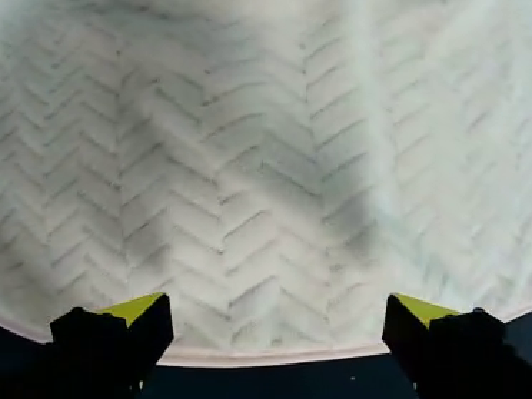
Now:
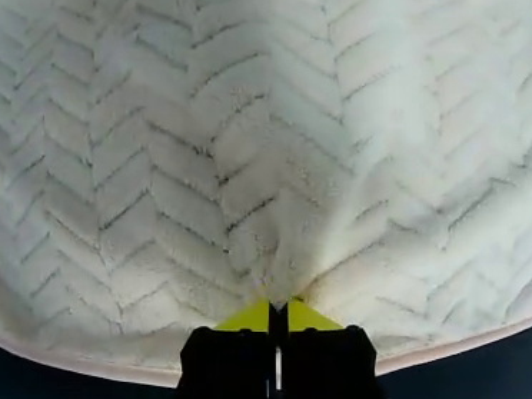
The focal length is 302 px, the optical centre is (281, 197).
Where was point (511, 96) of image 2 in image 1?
[461, 136]
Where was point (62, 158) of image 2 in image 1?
[95, 183]
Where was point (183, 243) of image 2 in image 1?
[196, 253]
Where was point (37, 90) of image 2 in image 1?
[69, 123]
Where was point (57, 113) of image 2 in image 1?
[90, 146]
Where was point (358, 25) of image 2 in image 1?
[332, 84]
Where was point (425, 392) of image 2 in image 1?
[386, 377]
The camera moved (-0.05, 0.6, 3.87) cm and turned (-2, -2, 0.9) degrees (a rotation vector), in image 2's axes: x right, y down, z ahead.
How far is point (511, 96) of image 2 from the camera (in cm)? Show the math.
Same point in image 1: (461, 136)
Lens distortion: too large to triangulate
Depth ≈ 10.9 cm
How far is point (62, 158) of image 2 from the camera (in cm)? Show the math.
Same point in image 1: (95, 183)
Lens distortion: too large to triangulate
Depth ≈ 10.3 cm
